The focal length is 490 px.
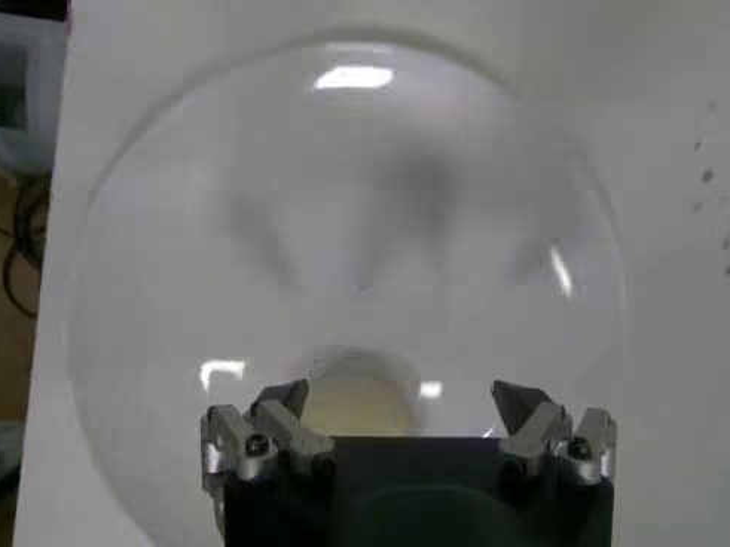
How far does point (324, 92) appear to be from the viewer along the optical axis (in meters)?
0.28

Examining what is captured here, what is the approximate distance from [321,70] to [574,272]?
0.19 metres

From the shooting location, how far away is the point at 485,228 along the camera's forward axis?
0.30 m

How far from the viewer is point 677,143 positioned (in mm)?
317

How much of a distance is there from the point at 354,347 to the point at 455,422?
79mm

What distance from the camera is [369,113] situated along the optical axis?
28.4 centimetres

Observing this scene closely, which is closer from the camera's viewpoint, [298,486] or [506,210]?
[298,486]

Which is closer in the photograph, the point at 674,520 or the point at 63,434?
the point at 63,434

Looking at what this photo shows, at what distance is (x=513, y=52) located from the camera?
307mm

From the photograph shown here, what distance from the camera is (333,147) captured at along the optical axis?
287 millimetres

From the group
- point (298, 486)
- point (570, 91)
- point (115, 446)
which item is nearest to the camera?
point (298, 486)

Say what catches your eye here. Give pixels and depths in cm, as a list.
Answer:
- baozi (354, 403): 28.1 cm

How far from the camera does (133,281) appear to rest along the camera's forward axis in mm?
275

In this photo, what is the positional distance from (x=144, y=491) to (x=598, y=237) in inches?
11.94

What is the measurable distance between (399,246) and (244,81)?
126mm

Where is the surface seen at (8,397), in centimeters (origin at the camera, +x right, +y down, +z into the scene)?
(-73.7, 25.7, 102.9)

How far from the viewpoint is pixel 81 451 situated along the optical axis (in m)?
0.29

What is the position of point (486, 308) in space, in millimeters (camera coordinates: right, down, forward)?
(75, 22, 302)
